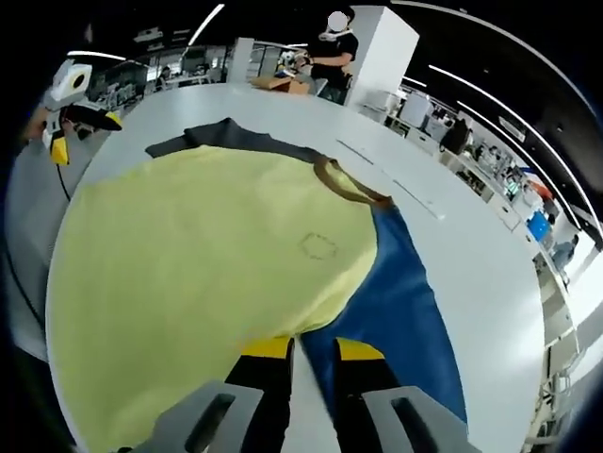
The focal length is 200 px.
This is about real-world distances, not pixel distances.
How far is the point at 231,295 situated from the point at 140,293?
2.94 inches

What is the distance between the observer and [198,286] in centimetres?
12.2

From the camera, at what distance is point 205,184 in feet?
0.621

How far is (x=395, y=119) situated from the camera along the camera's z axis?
1922 millimetres

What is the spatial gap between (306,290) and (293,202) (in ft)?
0.312

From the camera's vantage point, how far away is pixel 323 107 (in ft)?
2.475

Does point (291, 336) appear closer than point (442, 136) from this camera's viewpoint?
Yes

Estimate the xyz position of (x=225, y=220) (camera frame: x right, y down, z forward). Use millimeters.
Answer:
(-73, -21, 162)

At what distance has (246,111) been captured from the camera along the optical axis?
1.508 feet

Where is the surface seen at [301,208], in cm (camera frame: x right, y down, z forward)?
(-0.8, -3.5, 19.0)

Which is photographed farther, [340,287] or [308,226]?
[308,226]

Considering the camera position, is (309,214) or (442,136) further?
(442,136)

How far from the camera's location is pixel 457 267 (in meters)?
0.224

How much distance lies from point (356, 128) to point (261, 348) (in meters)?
0.677

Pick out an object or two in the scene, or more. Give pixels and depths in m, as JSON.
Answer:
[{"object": "yellow shirt", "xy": [208, 275], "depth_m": 0.129}, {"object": "blue sleeve", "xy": [396, 302], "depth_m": 0.152}]

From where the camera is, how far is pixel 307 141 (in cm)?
37.0

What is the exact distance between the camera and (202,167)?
210 millimetres

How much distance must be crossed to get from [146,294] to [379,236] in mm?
215
